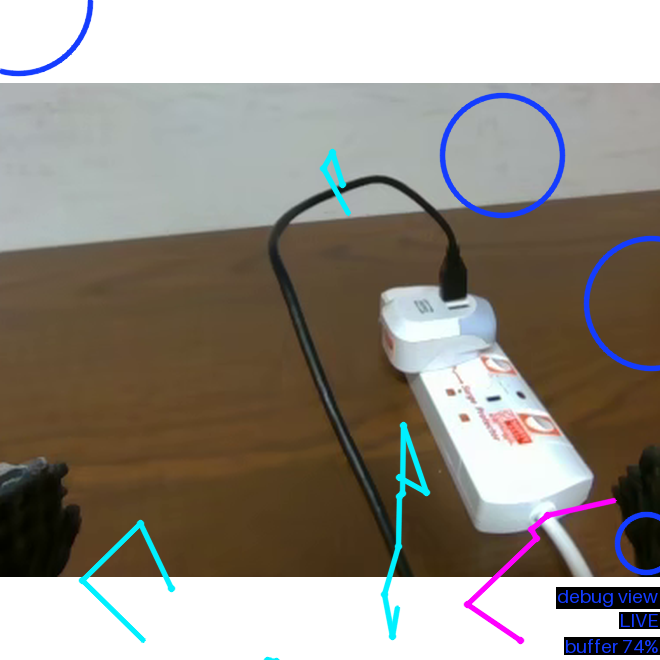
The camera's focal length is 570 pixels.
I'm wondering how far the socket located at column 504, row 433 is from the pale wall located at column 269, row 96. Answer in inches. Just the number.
15.7

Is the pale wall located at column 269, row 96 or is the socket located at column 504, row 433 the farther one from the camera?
pale wall

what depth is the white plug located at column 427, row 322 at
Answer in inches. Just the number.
13.6

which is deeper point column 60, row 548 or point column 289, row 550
point column 289, row 550

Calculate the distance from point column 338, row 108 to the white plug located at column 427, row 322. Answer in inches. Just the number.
12.1

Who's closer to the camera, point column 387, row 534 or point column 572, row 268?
point column 387, row 534

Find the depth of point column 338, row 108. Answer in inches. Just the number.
21.8

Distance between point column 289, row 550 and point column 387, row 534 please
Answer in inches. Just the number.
1.9

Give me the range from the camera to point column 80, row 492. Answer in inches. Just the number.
12.3

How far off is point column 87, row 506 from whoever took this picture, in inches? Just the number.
12.0

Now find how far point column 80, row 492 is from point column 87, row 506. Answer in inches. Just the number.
0.5

